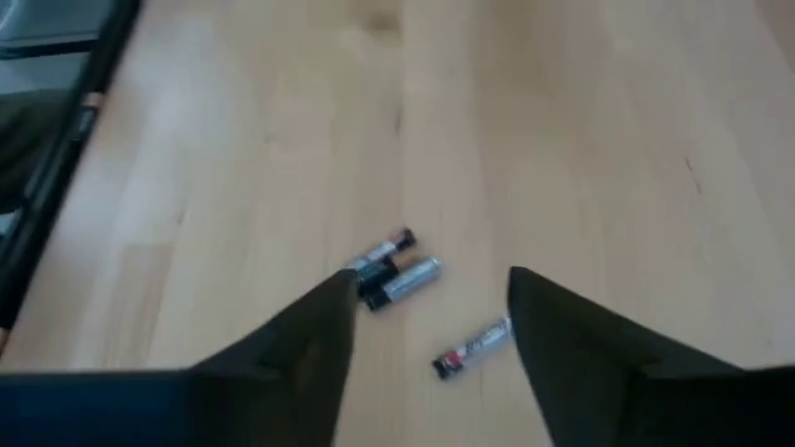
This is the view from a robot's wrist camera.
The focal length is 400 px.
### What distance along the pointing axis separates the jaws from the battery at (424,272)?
~9.5 cm.

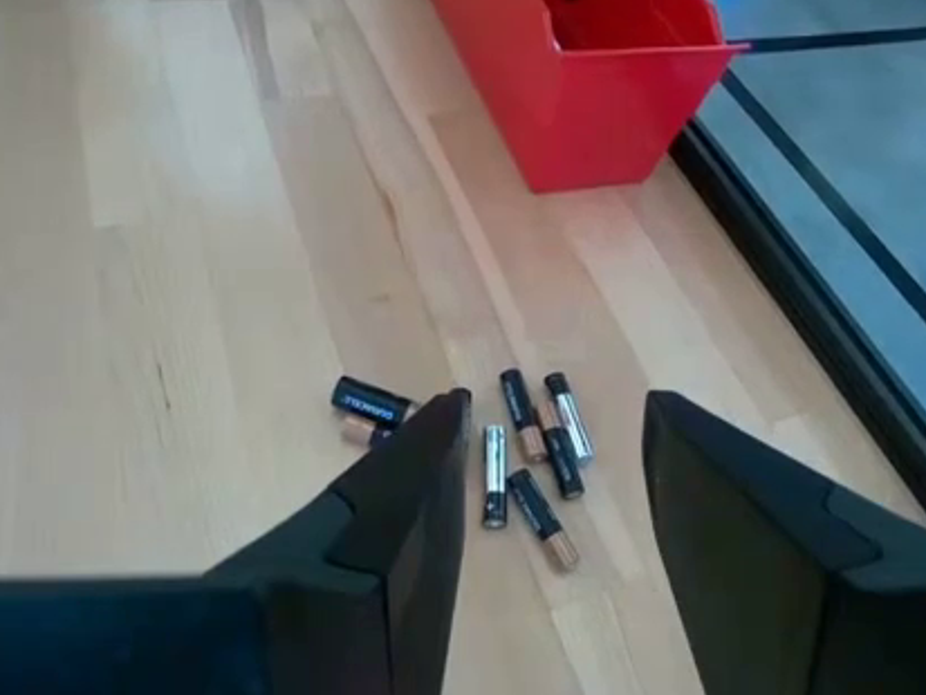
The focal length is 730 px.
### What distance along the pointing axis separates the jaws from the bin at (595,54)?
~26.5 cm.

